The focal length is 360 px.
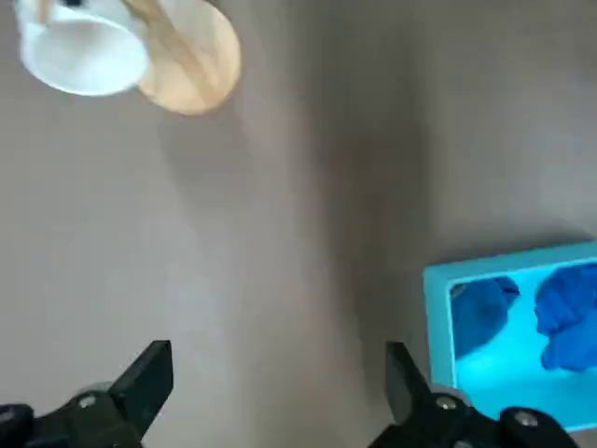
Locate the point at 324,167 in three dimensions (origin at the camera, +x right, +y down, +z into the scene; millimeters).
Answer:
(35, -89, 523)

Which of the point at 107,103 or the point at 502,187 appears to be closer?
the point at 107,103

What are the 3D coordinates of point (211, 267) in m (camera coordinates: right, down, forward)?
(-0.131, 0.056, 0.535)

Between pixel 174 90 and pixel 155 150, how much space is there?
87 mm

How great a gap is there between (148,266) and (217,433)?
0.29 m

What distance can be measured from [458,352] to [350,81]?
429mm

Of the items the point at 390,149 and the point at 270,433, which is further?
the point at 270,433

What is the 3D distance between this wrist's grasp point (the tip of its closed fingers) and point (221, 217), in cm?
39.0

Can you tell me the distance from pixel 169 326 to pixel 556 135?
647mm

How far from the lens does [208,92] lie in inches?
19.41

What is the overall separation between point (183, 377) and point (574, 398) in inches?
23.56

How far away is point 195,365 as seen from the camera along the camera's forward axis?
55.5 cm

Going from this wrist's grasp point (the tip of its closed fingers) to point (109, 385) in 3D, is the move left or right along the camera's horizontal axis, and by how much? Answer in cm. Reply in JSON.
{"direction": "left", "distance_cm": 4.9}

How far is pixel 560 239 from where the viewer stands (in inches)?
22.06

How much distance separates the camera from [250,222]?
0.53m

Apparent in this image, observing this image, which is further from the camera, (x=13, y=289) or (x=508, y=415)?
(x=13, y=289)

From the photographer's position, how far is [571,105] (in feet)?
1.74

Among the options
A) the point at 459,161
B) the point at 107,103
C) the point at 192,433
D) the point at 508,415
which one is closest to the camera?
the point at 508,415

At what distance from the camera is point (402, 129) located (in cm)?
52.2

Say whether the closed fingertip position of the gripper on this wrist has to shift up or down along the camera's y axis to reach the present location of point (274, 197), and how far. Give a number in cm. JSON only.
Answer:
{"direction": "up", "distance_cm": 9.7}

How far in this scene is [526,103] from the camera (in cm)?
52.6

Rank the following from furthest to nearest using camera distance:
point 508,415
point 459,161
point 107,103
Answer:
point 459,161
point 107,103
point 508,415

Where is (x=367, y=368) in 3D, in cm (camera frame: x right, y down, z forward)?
(10.8, 22.0, 57.2)

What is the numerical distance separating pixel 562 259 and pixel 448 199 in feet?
0.55

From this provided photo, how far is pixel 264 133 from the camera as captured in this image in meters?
0.51

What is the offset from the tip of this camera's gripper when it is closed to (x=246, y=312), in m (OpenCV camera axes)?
(-0.072, 0.075, 0.391)

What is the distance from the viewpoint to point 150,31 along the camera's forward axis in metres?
0.48
